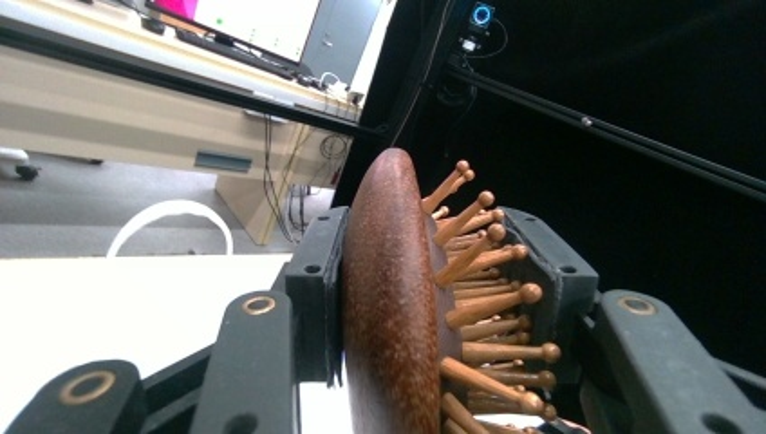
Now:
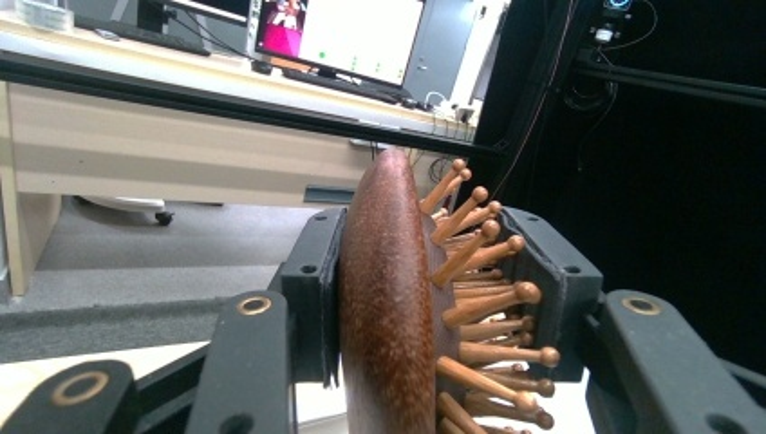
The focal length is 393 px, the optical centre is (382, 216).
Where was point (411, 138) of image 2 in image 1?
[304, 115]
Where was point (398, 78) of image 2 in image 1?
[296, 55]
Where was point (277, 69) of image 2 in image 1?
[170, 29]
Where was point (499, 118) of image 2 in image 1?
[382, 104]
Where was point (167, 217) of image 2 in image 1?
[31, 172]
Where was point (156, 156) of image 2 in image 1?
[24, 103]
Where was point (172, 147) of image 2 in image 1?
[45, 96]
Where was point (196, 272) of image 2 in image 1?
[69, 230]
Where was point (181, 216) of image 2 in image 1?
[49, 171]
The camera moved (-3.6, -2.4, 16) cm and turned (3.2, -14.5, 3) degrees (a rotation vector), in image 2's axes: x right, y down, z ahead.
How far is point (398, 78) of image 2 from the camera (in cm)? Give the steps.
In image 1: (296, 55)
Lens distortion: small
Without the rotation = (296, 55) rotated by (-3.2, 14.5, -3) degrees = (390, 86)
Parallax in x = 390 − 398 = -8 px, too small to triangulate
Estimated depth ≈ 166.2 cm
